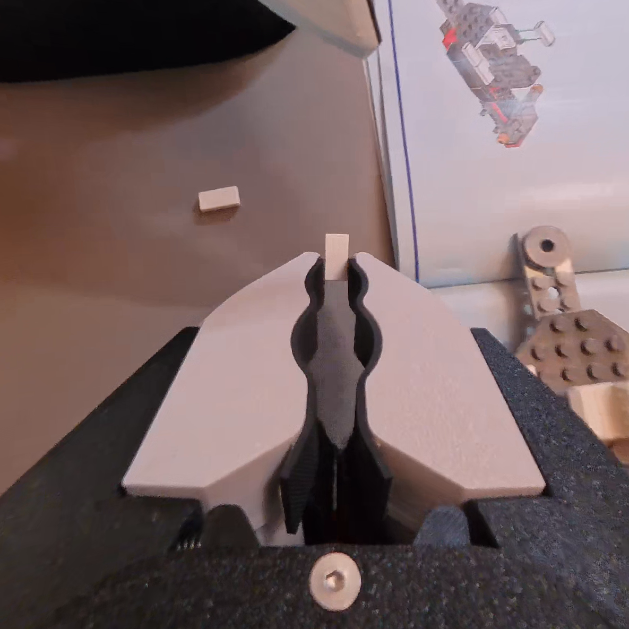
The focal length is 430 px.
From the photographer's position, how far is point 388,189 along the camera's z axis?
170 millimetres

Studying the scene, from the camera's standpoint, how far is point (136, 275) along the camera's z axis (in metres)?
0.18

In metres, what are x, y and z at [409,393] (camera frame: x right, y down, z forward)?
(0.018, 0.014, 0.080)

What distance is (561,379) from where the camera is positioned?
0.13 metres

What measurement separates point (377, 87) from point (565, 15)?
87mm

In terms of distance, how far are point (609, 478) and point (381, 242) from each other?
0.12 metres

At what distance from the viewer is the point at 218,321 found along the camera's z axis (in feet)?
0.33

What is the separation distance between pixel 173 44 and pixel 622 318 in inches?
8.30

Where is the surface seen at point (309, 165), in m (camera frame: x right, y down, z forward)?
(-0.001, -0.063, 0.176)

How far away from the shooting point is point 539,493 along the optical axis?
6.4 centimetres

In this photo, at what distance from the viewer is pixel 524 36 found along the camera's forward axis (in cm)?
16.9

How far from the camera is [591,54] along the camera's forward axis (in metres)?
0.17

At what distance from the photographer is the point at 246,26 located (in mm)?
174

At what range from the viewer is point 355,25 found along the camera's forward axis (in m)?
0.08

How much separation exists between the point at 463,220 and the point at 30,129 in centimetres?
19.0

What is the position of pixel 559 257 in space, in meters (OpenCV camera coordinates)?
(0.088, -0.021, 0.146)
